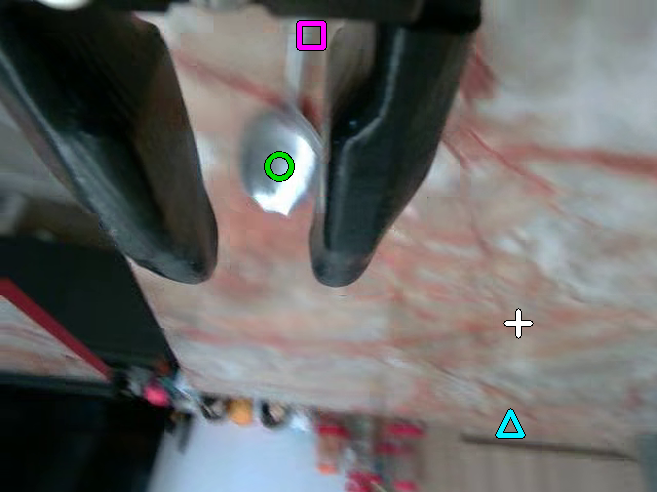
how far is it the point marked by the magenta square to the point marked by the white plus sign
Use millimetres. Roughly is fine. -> 328 mm
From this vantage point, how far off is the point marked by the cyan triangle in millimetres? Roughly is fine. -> 814 mm
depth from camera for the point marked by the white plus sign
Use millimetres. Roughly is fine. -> 385 mm
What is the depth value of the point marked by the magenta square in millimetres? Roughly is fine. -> 159 mm
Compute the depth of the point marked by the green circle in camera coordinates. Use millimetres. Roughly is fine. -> 201 mm
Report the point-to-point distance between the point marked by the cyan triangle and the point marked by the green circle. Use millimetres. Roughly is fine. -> 820 mm
